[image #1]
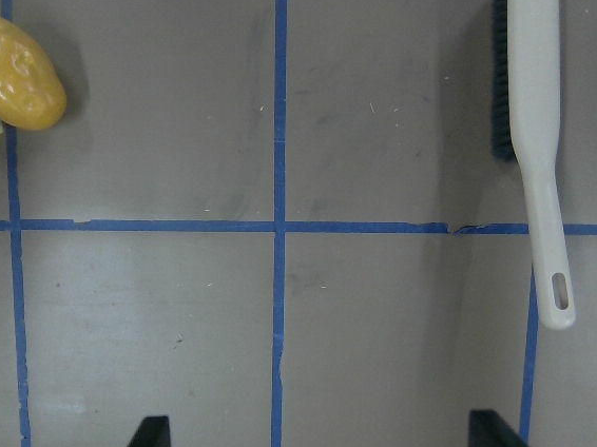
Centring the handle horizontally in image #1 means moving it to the left.
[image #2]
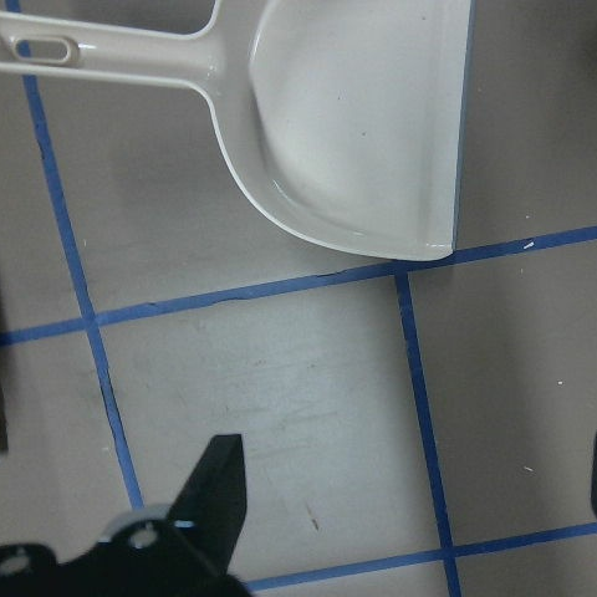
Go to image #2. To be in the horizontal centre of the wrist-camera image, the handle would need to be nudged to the right.
